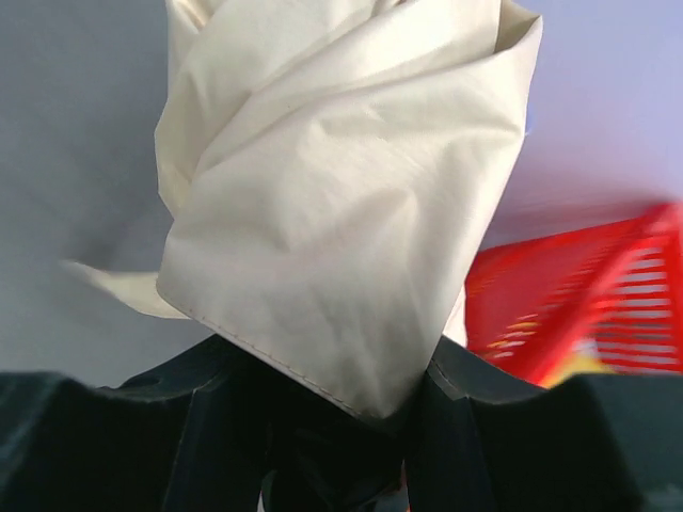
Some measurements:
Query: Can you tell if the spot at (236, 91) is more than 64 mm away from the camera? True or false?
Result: True
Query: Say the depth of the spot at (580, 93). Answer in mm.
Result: Approximately 410 mm
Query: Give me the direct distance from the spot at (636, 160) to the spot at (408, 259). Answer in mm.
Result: Approximately 475 mm
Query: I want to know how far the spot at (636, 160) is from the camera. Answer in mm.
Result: Approximately 438 mm
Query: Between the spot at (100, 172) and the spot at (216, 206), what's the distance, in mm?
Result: Approximately 267 mm
